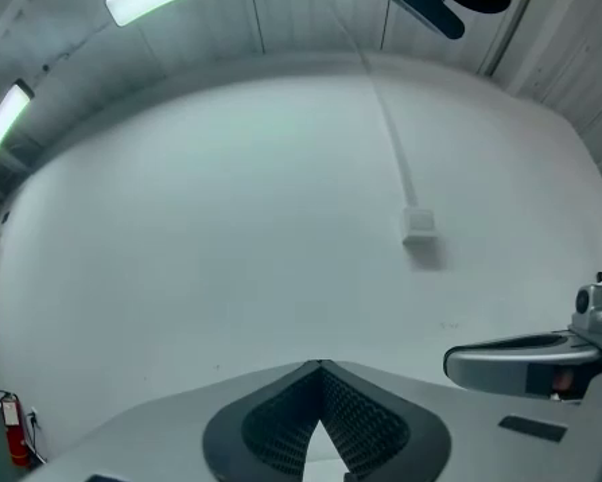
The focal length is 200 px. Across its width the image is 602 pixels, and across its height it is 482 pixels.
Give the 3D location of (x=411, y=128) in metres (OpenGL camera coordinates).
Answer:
(0.403, 0.430, -0.653)

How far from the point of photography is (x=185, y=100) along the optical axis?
2.892 ft

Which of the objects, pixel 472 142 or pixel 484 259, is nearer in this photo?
pixel 484 259

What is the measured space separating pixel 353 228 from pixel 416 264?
0.19 m

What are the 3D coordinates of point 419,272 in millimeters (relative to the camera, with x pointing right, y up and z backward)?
(302, -78, -465)

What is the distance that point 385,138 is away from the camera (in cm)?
64.1

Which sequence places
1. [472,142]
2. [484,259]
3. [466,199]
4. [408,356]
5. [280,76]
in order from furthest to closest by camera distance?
1. [280,76]
2. [472,142]
3. [466,199]
4. [484,259]
5. [408,356]

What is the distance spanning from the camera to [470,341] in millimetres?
379

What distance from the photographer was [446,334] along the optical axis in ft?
1.30

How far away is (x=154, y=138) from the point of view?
2.601ft

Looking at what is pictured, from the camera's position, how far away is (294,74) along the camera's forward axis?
0.85 metres

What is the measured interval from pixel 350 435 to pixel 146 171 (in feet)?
3.25

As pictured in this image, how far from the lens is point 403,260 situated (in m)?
0.48

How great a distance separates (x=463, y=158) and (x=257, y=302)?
839 mm

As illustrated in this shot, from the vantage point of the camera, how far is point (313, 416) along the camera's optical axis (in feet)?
0.28

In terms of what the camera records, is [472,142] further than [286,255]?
Yes

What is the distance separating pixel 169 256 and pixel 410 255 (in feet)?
2.24

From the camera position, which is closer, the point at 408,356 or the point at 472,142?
the point at 408,356

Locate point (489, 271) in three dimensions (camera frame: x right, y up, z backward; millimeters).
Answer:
(534, -77, -438)

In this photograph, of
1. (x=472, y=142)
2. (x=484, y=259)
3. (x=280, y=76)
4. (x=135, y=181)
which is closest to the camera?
(x=484, y=259)

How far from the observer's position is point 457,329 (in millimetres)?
398

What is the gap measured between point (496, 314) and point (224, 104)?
49.72 inches

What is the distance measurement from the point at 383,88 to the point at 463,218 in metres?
0.69
